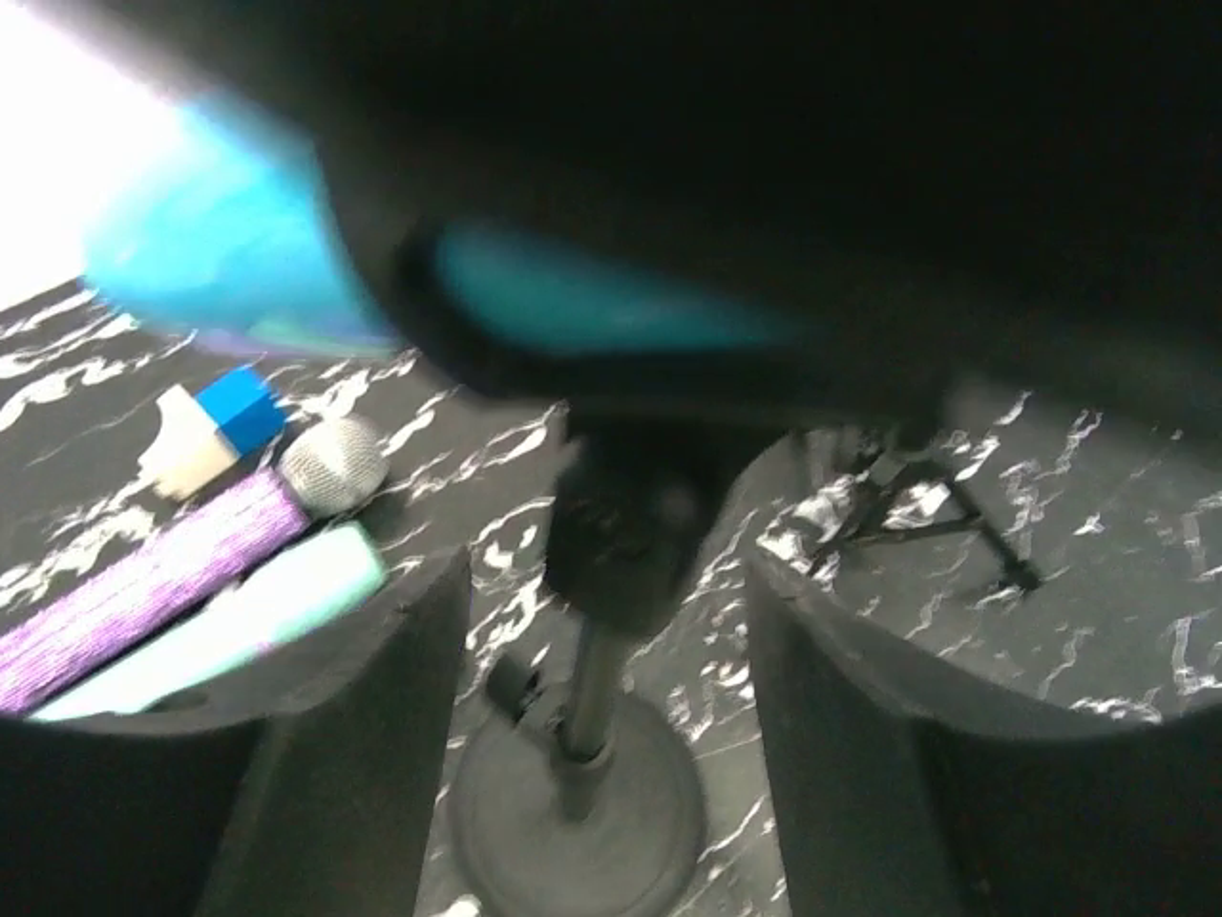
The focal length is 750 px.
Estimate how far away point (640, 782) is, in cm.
34.7
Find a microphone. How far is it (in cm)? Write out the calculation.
Location: (333, 469)
Endpoints: (163, 532), (204, 597)
Size in pixels = √((204 − 163)² + (597 − 532)²) = 77 px
Physical size ≈ 4.2 cm
Distance from the camera = focal length × physical size ÷ size in pixels = 750 × 4.2 ÷ 77 = 40.9 cm
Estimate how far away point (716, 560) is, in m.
0.41
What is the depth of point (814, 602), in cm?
11.3
